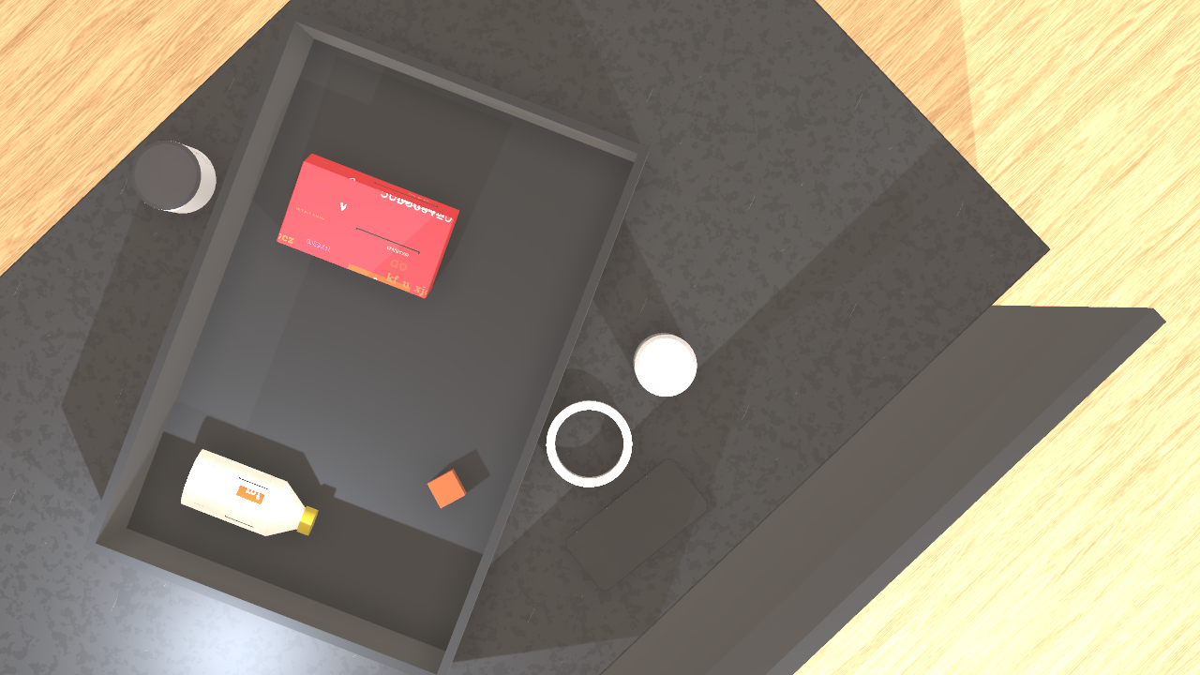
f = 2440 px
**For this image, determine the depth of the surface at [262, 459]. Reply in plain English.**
Roughly 2.71 meters.

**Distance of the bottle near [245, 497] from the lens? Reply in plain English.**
Its depth is about 2.64 meters.

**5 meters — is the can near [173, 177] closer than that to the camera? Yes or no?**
yes

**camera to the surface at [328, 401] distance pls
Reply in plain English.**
About 2.70 meters.

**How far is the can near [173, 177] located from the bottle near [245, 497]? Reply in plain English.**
I'd say 0.35 meters.

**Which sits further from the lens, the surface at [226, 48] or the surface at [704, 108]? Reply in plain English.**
That's the surface at [226, 48].

